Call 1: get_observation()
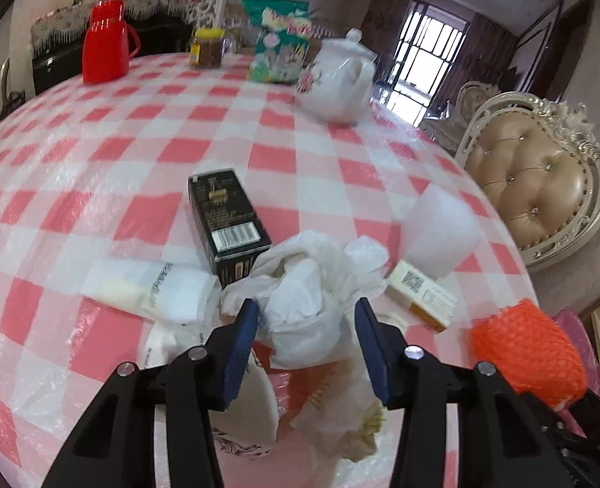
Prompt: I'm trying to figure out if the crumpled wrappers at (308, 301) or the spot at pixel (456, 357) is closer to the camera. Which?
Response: The crumpled wrappers at (308, 301) sits closer.

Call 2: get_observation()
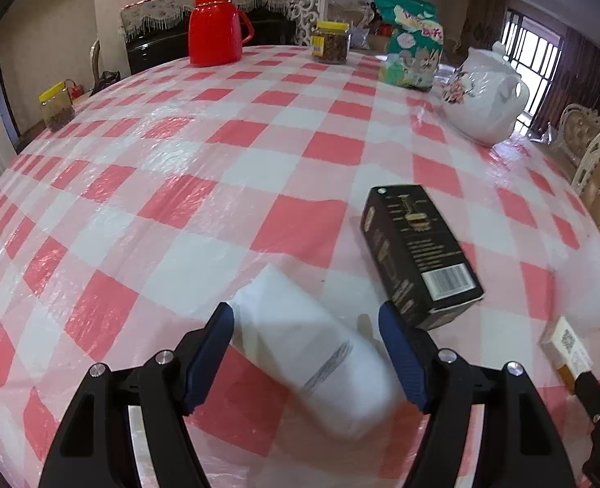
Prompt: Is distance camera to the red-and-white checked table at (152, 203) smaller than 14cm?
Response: No.

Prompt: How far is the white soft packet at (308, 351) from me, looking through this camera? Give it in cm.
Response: Around 11.1cm.

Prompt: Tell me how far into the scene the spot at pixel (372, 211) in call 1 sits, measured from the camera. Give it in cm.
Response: Close to 26.7cm.

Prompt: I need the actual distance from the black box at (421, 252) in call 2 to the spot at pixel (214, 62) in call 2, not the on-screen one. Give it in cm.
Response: Roughly 63.2cm in a straight line.

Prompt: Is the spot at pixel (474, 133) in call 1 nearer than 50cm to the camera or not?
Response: No.

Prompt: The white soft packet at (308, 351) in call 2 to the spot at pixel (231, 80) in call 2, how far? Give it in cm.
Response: Best guess: 47.2cm.

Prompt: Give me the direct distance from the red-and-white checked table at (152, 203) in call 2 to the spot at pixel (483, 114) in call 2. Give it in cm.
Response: 40.4cm or so.

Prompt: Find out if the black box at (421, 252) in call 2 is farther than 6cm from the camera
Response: Yes.

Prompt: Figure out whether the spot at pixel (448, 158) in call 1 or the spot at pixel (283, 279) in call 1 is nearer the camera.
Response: The spot at pixel (283, 279) in call 1, it seems.

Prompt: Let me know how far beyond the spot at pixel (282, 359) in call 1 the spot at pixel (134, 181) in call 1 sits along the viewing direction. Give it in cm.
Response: Around 10.3cm deeper.

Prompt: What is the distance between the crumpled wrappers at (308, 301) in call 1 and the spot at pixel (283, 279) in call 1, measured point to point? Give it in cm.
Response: approx 1.8cm

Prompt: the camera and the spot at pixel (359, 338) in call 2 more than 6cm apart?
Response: Yes.

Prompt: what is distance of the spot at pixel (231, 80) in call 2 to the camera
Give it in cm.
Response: That's 39.1cm.

